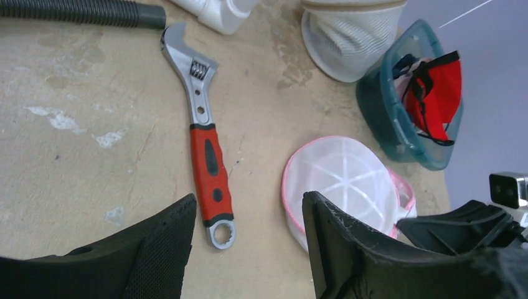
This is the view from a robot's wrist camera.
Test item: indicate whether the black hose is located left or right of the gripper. Left, I think.
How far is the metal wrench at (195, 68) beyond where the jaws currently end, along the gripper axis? 7.5 in along the approach axis.
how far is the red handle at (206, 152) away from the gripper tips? The fingertips are 5.9 in from the red handle.
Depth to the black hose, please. I'd say 9.9 in.
